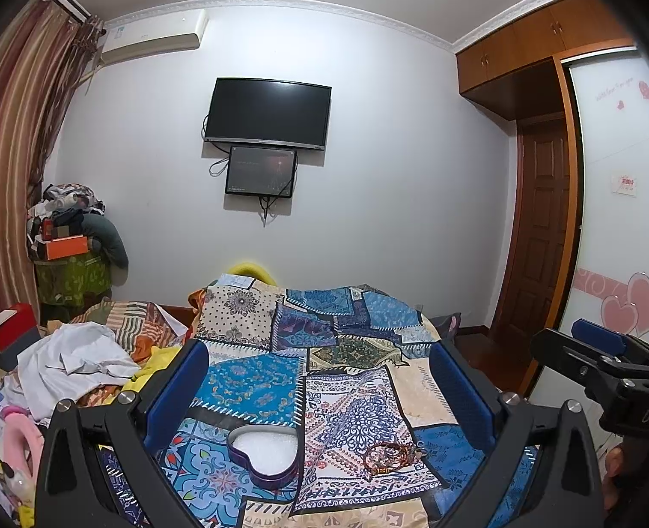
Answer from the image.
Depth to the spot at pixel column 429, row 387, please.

46 cm

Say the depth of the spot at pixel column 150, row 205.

138 cm

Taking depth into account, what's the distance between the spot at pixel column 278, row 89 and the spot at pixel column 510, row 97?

171 cm

